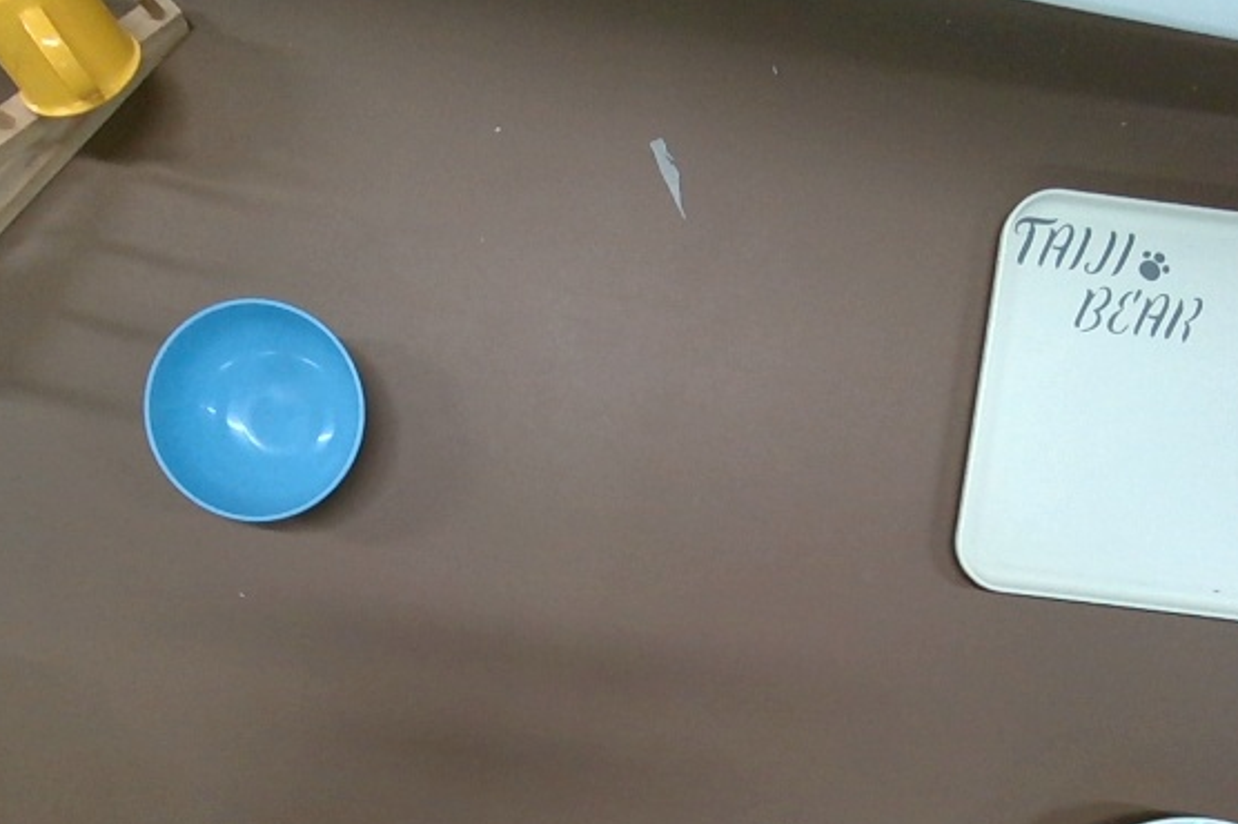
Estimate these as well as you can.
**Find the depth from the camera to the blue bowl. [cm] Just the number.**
55.4

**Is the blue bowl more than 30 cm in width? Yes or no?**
no

